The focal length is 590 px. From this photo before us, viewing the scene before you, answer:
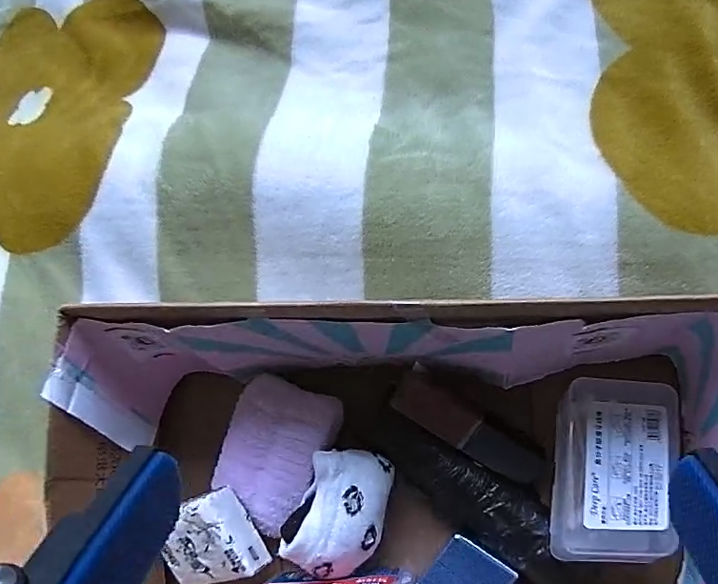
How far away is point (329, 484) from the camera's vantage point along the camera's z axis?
0.270 metres

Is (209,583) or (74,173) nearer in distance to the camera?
(209,583)

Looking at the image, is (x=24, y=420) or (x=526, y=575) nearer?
(x=526, y=575)

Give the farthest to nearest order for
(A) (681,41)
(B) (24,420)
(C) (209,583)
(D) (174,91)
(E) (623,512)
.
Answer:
(D) (174,91) > (B) (24,420) > (A) (681,41) > (C) (209,583) > (E) (623,512)

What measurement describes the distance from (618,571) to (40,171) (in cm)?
45.6

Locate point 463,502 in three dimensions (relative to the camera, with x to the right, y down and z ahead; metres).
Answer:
(0.050, 0.103, 0.270)

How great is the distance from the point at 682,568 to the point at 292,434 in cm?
21.4

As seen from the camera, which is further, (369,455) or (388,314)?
(369,455)

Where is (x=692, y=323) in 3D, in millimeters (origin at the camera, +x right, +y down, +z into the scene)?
(141, 14, 219)

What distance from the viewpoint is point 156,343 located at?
29.0 cm

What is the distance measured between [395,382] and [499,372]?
59 mm

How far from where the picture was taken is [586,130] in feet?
1.031

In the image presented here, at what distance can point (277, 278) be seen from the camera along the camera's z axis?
1.108ft

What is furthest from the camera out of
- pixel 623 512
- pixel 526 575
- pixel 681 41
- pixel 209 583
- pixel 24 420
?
pixel 24 420

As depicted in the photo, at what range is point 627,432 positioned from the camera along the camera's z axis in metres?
0.245

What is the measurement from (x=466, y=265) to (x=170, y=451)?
0.659ft

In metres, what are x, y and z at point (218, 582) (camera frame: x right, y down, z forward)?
(-0.085, 0.167, 0.302)

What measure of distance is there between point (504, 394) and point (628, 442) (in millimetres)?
72

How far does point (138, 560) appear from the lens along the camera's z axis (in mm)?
95

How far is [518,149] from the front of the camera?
0.316m

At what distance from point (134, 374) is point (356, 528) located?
145mm

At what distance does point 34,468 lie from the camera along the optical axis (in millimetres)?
342

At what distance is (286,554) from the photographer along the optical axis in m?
0.264
